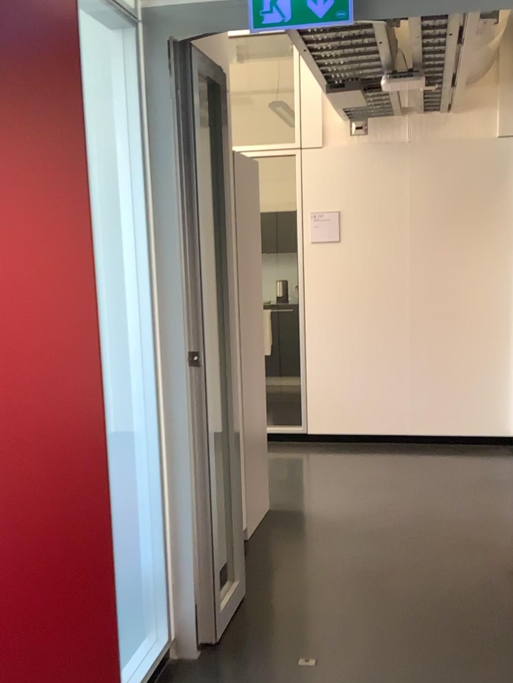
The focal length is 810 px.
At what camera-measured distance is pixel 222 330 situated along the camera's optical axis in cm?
316

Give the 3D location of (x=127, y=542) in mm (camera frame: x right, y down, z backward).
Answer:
(-398, 620, -2469)

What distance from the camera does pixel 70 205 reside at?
208 centimetres

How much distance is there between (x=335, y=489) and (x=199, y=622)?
205cm

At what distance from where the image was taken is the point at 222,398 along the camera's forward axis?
3165 millimetres

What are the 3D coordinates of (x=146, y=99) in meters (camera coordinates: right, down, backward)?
(-0.35, -0.78, -2.66)

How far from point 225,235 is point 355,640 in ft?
5.42

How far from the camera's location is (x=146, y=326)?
2.69 meters

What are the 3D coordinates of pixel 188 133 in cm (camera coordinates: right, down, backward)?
(-23, -70, -277)

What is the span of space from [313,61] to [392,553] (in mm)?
2353

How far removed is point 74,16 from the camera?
7.04ft

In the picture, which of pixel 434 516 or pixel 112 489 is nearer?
pixel 112 489

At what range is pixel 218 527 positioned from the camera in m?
3.12

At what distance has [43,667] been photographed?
1.89 metres

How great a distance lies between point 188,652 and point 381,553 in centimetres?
124

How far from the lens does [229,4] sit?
2542mm

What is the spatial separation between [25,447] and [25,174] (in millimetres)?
613

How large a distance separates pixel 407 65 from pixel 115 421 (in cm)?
233

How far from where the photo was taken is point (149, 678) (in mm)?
2602
